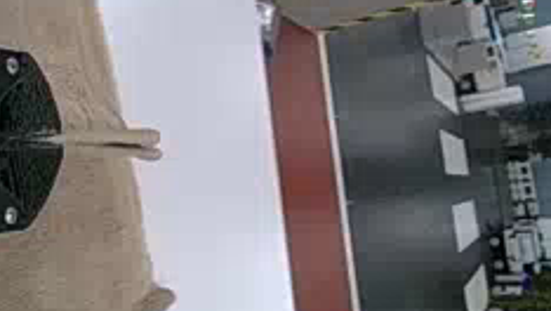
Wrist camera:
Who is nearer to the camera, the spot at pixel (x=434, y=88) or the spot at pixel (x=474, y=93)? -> It's the spot at pixel (x=434, y=88).
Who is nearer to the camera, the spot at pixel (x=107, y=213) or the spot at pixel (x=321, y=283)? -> It's the spot at pixel (x=107, y=213).
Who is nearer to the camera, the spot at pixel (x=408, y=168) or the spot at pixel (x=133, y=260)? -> It's the spot at pixel (x=133, y=260).
